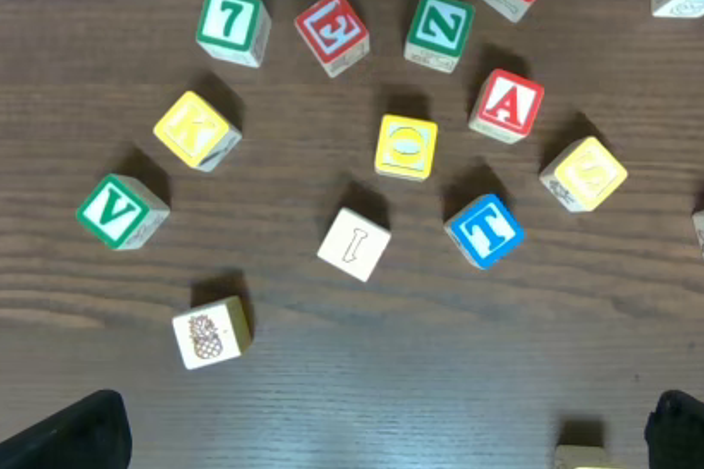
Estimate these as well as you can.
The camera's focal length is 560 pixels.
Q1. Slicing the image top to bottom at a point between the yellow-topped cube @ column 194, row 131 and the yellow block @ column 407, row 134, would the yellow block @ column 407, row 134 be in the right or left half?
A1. right

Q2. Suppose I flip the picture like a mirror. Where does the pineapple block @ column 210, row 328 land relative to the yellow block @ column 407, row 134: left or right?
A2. right

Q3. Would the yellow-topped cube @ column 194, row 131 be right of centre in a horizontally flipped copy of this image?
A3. yes

